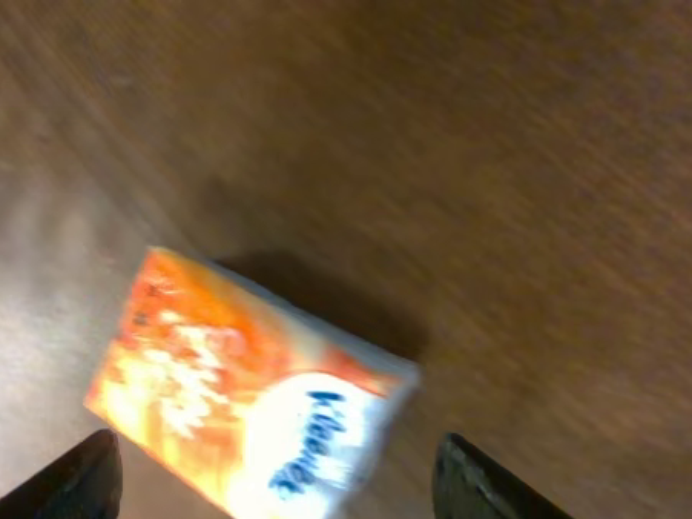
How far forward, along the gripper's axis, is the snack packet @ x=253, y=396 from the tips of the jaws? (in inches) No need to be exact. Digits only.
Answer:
1
